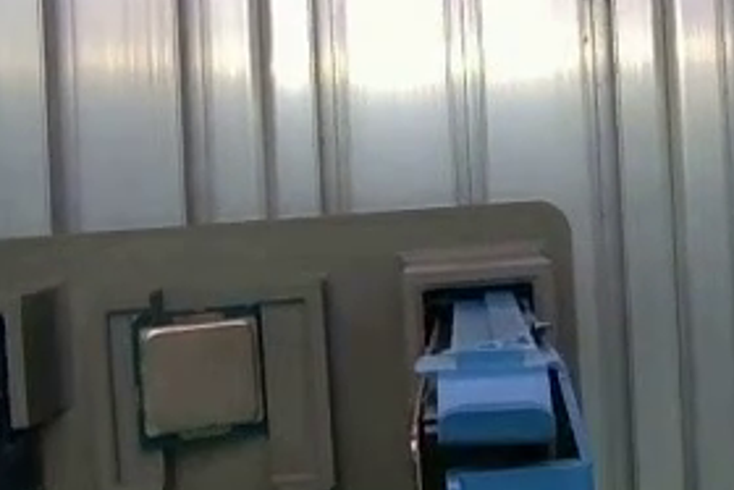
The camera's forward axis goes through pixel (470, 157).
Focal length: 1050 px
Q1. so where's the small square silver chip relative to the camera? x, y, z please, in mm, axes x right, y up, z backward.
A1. (-75, -60, -287)

